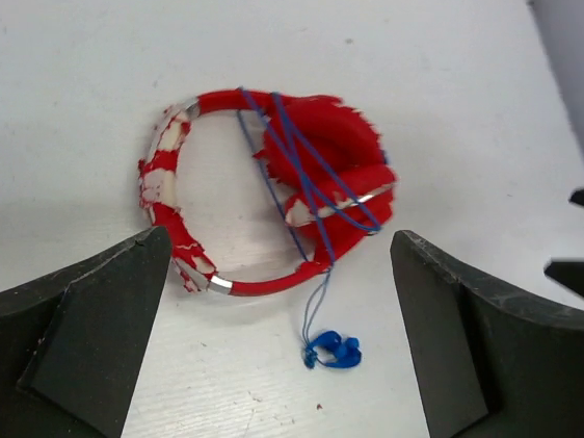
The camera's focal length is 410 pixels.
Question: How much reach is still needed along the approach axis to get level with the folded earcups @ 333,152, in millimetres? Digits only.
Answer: 140

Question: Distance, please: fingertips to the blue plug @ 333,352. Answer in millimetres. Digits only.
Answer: 214

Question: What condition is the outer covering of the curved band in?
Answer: Worn and peeling

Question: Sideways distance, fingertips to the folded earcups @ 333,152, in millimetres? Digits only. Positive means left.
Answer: -34

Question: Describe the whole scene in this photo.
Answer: A worn red pair of what look like folded headphones lies on a white surface, with a blue cord looped around it and a small blue bundle at the cord's end. Two dark gripper jaws reach in from the lower left and lower right.

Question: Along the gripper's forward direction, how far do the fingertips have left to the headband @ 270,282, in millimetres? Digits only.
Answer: 52

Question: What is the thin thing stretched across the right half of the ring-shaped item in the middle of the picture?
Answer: It is a blue cord.

